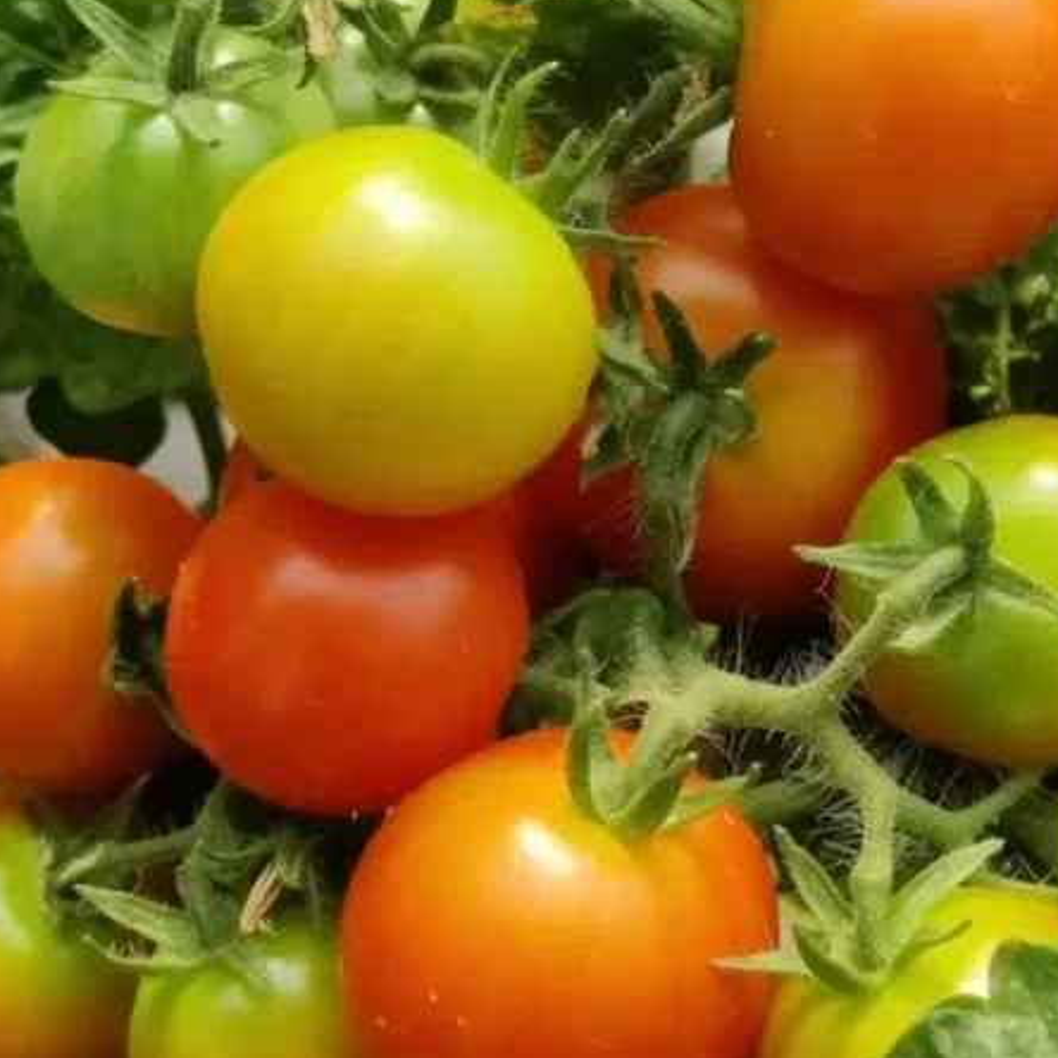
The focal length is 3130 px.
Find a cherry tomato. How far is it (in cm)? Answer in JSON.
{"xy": [551, 963], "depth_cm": 23.0}
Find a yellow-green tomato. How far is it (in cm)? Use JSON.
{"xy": [394, 322], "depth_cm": 22.6}
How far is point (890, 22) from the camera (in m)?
0.246
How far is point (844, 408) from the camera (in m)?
0.263
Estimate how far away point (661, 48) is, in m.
0.267
